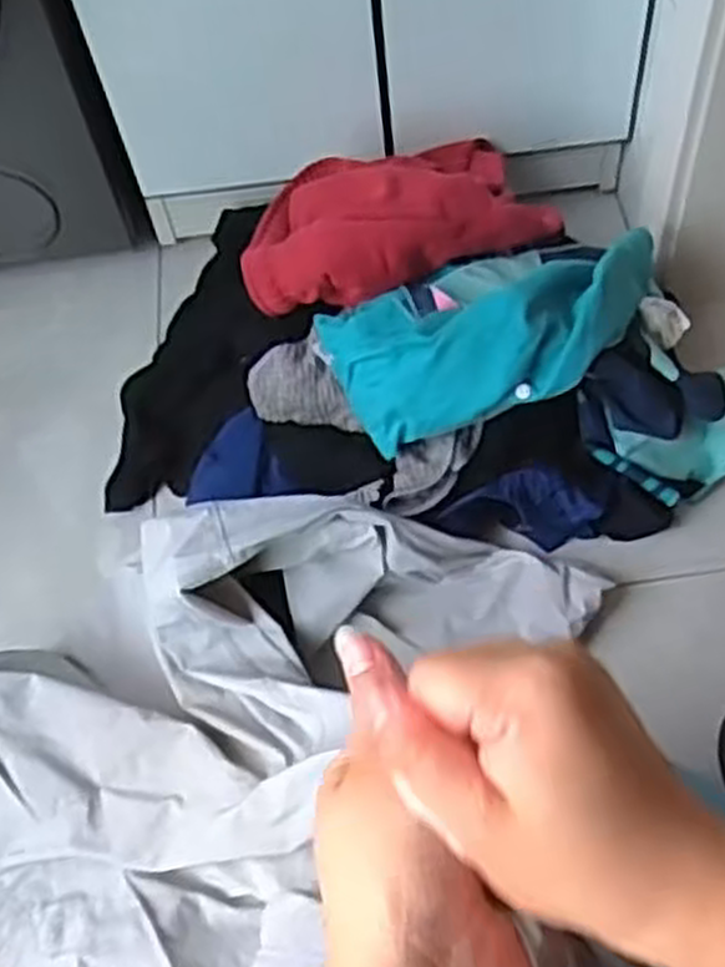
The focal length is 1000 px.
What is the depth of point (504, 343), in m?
0.812
